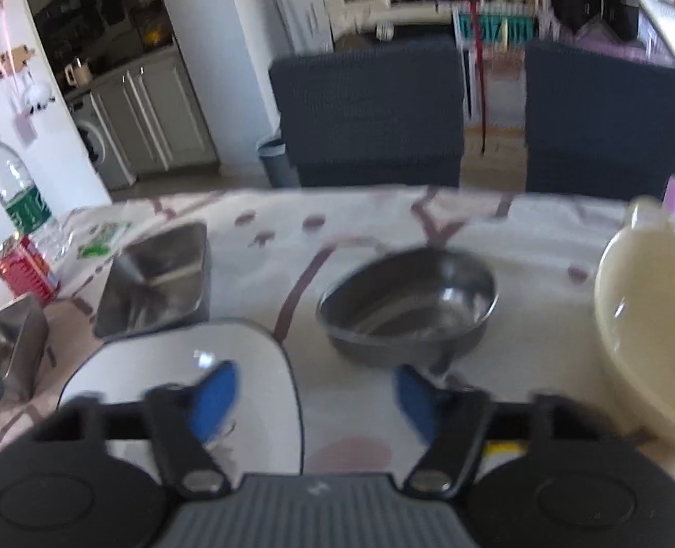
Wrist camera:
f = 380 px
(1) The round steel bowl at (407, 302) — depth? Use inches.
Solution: 10.8 in
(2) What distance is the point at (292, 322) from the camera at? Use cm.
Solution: 29.8 cm
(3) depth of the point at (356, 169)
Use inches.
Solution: 32.5 in
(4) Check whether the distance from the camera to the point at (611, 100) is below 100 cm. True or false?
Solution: True
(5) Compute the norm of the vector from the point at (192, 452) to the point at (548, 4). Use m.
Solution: 1.856 m
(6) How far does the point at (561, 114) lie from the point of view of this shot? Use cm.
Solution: 65.4 cm
